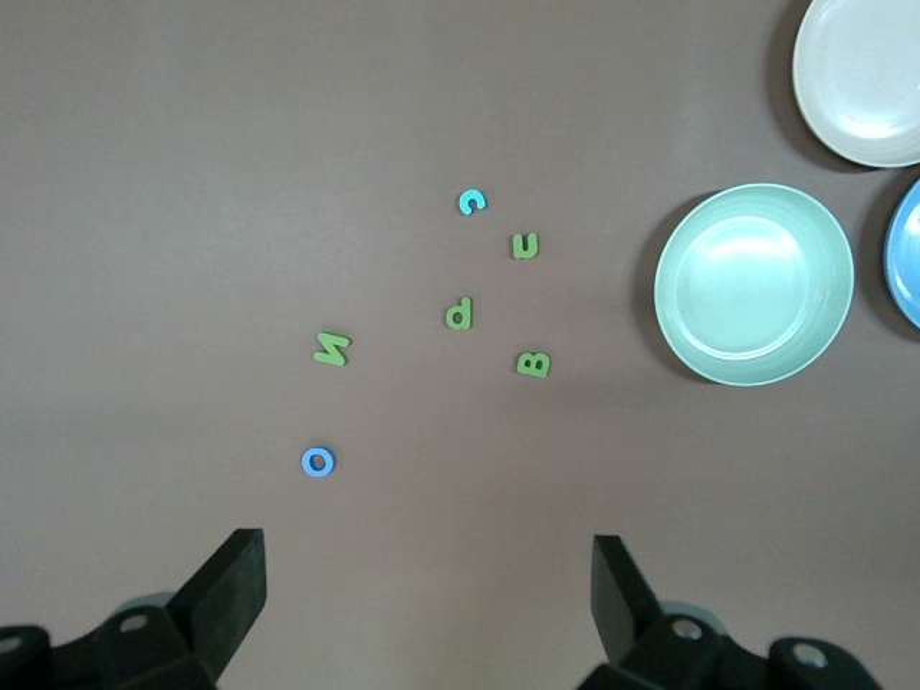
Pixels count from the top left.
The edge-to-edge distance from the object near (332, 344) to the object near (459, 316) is 101 millimeters.
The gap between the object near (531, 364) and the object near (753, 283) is 113 millimeters.
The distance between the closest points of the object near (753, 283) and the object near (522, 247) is 117 millimeters.
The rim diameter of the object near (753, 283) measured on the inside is 185 millimeters.
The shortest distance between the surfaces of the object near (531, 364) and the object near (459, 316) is 60 millimeters.
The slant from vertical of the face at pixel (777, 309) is 88 degrees.
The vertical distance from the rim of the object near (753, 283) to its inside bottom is 17 millimeters.
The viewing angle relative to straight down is 8 degrees.
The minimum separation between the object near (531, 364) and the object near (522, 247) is 93 millimeters.
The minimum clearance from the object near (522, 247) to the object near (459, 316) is 61 millimeters.
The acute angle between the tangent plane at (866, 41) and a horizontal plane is 1 degree.
